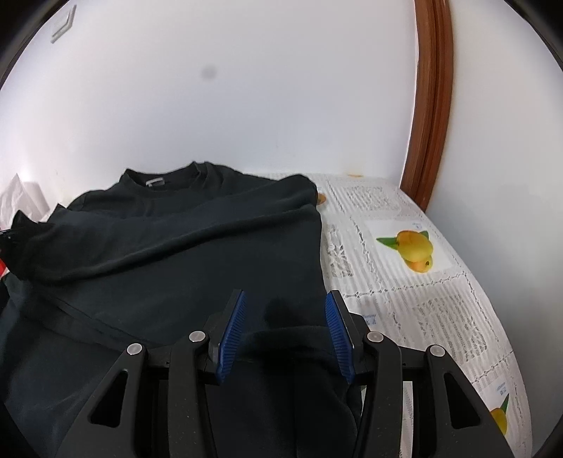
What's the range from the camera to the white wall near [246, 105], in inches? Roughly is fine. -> 13 inches
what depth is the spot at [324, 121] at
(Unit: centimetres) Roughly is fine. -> 34 centimetres
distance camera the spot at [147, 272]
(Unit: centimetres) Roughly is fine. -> 20 centimetres
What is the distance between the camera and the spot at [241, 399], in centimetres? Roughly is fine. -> 11 centimetres
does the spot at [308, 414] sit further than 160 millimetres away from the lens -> no
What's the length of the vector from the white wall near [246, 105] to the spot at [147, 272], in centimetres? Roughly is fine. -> 30 centimetres
